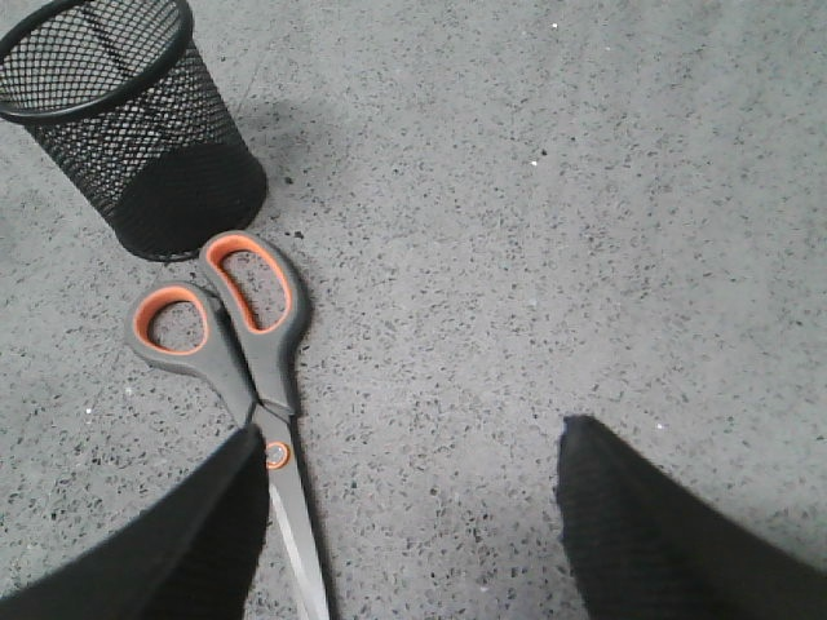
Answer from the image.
From the viewpoint of this photo, the scissors handle at pixel [268, 345] is 27 cm away.
The TCP must translate sideways to align with the scissors handle at pixel [268, 345], by 6 cm left.
